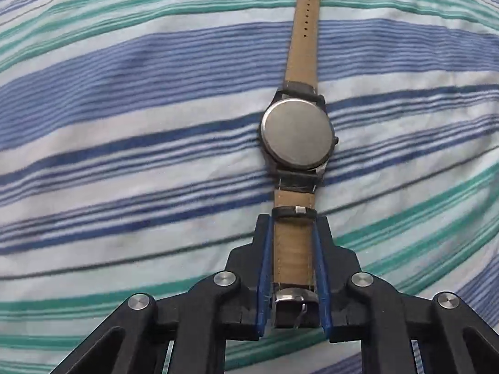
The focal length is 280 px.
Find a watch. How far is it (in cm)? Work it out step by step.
Location: (298, 140)
Opposite edges: (266, 160), (330, 155)
Span in pixels = √((330 − 266)² + (160 − 155)²) = 64 px
True span ≈ 3.0 cm
Depth = focal length × true span / span in pixels = 280 × 3.0 / 64 = 13.1 cm
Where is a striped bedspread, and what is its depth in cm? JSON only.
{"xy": [126, 63], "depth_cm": 13.6}
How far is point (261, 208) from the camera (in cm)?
12.9
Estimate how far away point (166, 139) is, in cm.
12.9
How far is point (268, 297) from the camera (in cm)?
7.6
